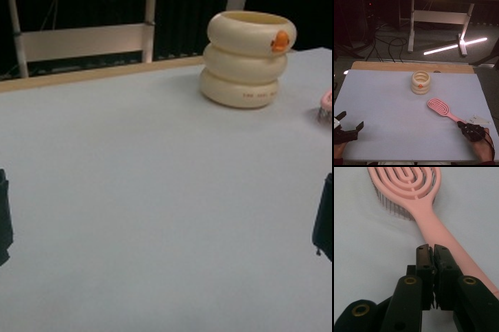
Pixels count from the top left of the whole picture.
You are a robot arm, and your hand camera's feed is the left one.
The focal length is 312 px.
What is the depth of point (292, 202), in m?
0.255
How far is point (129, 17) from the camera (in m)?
2.017
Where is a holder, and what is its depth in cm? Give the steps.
Location: (248, 58)
Opposite edges: (203, 52), (285, 66)
Apparent span = √((285 - 203)² + (66 - 52)²) = 83 px
Actual span ≈ 9.8 cm
Distance from the camera = focal length · actual span / apparent span = 312 · 9.8 / 83 = 36.8 cm
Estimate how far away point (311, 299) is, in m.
0.185
